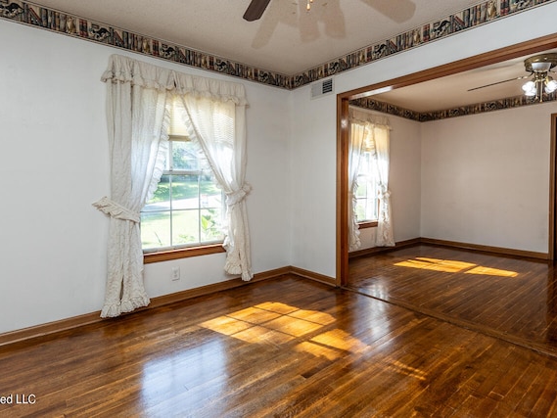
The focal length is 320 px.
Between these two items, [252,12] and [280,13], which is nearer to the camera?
[252,12]

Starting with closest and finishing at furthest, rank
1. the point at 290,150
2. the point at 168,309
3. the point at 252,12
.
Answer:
the point at 252,12 < the point at 168,309 < the point at 290,150

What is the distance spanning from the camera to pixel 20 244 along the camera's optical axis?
8.63ft

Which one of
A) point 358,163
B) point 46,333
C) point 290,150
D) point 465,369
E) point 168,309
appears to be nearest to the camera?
point 465,369

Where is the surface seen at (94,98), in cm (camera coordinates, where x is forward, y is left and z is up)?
(297, 173, 104)

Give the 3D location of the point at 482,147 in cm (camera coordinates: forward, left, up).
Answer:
(631, -384, 117)

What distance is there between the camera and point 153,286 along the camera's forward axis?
3.39m

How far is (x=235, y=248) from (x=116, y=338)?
5.37ft

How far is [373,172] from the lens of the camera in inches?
240

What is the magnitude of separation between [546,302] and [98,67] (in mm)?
5150

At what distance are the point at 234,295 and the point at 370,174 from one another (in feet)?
11.8

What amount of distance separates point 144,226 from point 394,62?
3136 mm

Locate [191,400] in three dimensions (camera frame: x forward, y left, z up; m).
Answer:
(1.93, 0.53, -1.16)

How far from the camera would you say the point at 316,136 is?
4.37 meters

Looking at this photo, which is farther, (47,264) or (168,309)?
(168,309)

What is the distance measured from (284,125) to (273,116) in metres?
0.23

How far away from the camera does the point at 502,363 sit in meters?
2.41

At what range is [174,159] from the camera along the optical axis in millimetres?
3580

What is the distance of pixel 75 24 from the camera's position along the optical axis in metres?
2.83

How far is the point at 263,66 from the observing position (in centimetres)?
413

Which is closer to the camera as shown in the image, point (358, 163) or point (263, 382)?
point (263, 382)

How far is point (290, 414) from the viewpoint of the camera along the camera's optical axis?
1831mm

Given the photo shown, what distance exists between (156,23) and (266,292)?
3.07 meters
